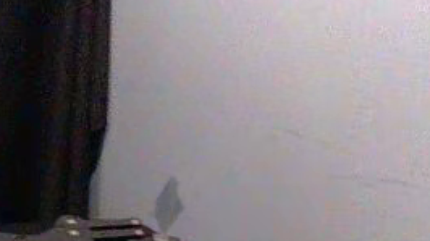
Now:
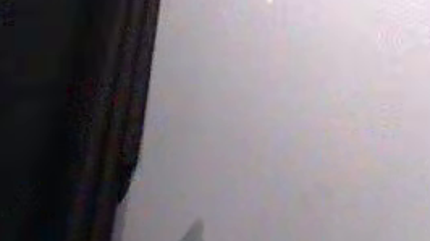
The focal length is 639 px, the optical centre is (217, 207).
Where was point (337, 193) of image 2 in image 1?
[304, 129]
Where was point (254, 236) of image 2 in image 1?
[228, 184]
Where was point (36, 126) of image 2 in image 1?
[0, 99]
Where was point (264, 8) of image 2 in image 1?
out of view
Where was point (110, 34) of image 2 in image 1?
out of view
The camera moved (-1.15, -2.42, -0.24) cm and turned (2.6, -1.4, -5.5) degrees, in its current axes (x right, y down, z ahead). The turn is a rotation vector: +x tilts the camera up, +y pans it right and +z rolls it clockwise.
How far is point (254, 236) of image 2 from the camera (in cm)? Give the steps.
In image 1: (228, 184)
Lens distortion: small
Corrected for the turn = (228, 184) rotated by (-2.6, 1.4, 5.5) degrees = (244, 215)
Disparity in y = 215 − 236 = -21 px
Pixels from centre = 215 − 207 = 8 px
Depth = (focal length × move down − pixels from centre × move ahead) ÷ disparity = (639 × (-2.42) − 8 × (-0.24)) ÷ (-21) = (-1546.38 − (-1.92)) ÷ (-21) = -1544.46 ÷ (-21) = 73.5 cm
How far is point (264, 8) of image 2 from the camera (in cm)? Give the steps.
In image 1: out of view, so can't triangulate
Depth ≈ 74.0 cm
